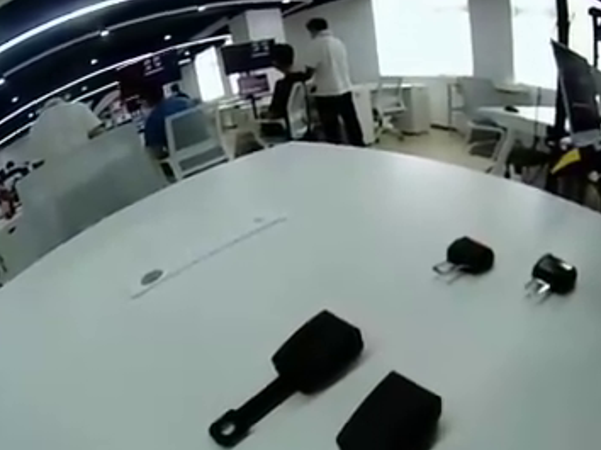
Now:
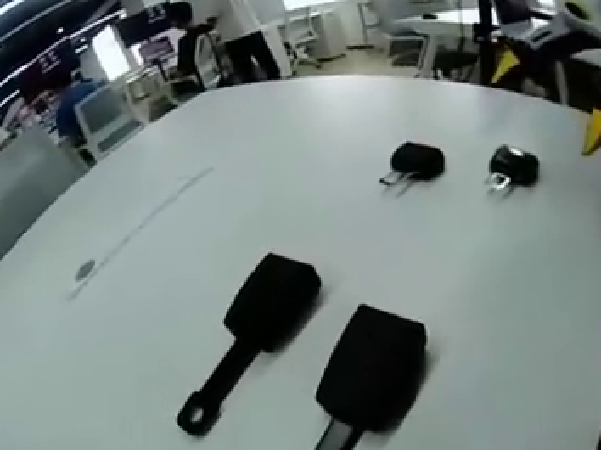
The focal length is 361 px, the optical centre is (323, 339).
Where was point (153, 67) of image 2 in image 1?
[247, 101]
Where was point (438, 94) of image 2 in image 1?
[504, 194]
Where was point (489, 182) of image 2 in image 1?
[529, 286]
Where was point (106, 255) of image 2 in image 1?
[173, 270]
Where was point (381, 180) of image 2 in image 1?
[434, 268]
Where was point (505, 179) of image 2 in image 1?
[544, 285]
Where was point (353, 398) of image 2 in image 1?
[370, 445]
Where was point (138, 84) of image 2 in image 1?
[229, 112]
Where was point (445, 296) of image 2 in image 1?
[467, 379]
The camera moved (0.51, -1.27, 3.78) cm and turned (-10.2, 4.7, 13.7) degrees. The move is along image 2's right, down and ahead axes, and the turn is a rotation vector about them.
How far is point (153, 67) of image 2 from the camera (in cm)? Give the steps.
In image 1: (247, 101)
Lens distortion: too large to triangulate
Estimated depth ≈ 267.1 cm
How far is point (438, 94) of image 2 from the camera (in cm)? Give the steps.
In image 1: (504, 194)
Lens distortion: too large to triangulate
Estimated depth ≈ 49.9 cm
